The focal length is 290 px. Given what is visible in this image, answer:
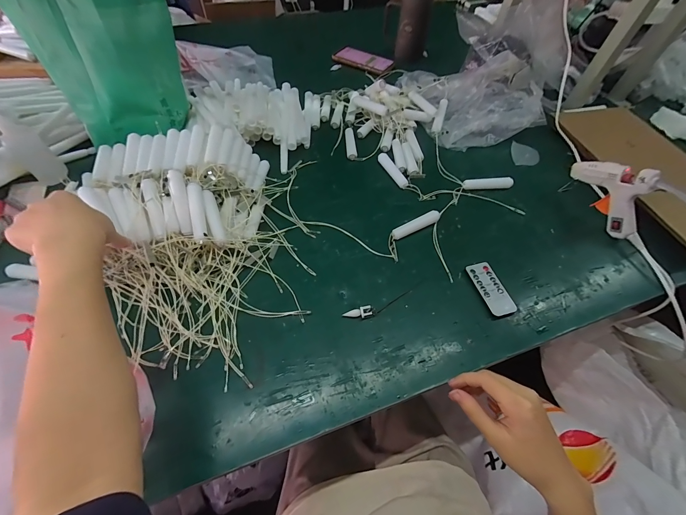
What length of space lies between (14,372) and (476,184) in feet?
2.074

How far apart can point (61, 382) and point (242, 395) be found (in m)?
0.170

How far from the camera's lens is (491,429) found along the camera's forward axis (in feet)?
0.956

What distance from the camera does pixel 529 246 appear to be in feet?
1.605

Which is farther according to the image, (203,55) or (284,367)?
(203,55)

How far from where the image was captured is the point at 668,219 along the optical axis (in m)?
0.489

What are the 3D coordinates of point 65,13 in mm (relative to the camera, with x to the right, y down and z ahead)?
(-394, -347, 419)

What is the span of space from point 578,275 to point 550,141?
34.1 cm

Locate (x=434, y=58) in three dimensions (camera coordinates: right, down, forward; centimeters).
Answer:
(37.0, -80.8, 119.7)

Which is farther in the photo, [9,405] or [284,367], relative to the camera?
[284,367]

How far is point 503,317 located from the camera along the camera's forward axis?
1.325 feet

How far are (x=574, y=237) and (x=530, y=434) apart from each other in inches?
15.21

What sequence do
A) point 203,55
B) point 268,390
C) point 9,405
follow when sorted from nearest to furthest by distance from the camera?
point 9,405
point 268,390
point 203,55

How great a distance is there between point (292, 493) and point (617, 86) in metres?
1.270

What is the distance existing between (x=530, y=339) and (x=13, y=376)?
1.732 ft

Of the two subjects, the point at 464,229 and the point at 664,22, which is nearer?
the point at 464,229

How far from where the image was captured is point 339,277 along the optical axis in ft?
1.432

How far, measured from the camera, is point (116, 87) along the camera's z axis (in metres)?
0.476

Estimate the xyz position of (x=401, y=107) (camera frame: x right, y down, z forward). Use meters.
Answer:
(0.126, -0.321, 0.631)

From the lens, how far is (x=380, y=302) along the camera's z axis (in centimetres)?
41.7

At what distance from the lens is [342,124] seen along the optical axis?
649 mm

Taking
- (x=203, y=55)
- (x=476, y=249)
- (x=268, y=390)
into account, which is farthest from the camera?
(x=203, y=55)

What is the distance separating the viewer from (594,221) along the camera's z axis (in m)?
0.524
